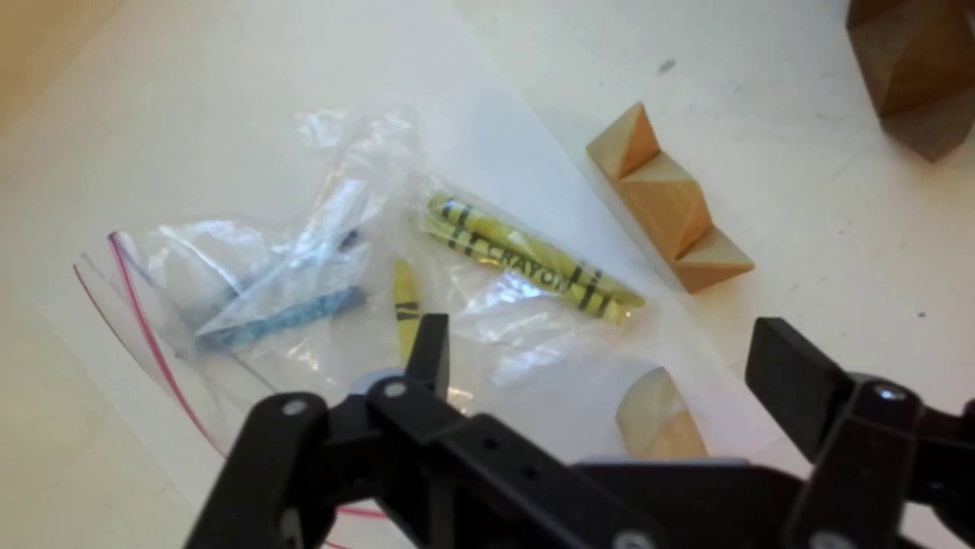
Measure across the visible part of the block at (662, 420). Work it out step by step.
Actual size ≈ 2.5 cm
Edges: (622, 437), (687, 410)
Size in pixels = sqrt((687 - 622)^2 + (437 - 410)^2) = 70 px
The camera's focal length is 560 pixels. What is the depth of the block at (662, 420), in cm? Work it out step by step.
Distance from the camera = focal length * actual size / size in pixels = 560 * 2.5 / 70 = 20.0 cm
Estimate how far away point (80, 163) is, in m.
0.23
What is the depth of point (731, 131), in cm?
19.2
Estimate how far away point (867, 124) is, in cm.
18.6
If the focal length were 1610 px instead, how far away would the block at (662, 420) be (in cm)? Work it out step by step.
Distance from the camera = focal length * actual size / size in pixels = 1610 * 2.5 / 70 = 57.5 cm
